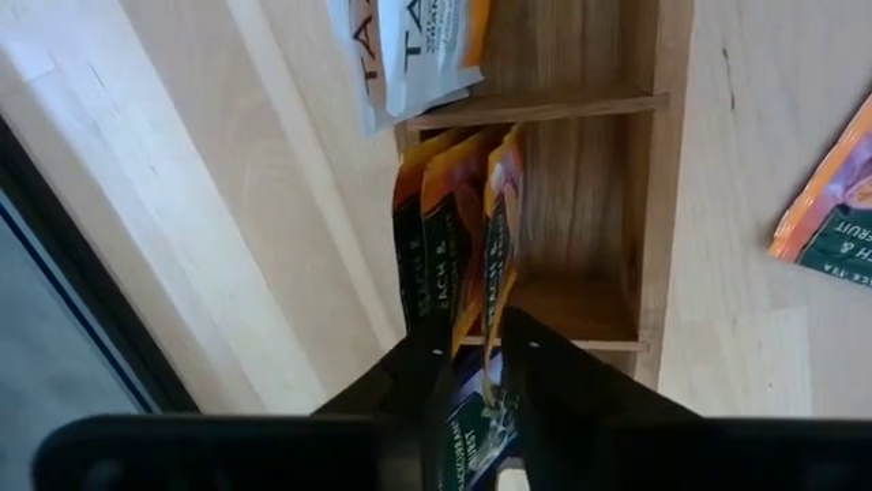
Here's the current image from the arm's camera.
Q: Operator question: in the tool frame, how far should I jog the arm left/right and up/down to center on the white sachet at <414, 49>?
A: left by 2cm, up by 6cm
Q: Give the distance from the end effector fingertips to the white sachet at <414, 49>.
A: 7cm
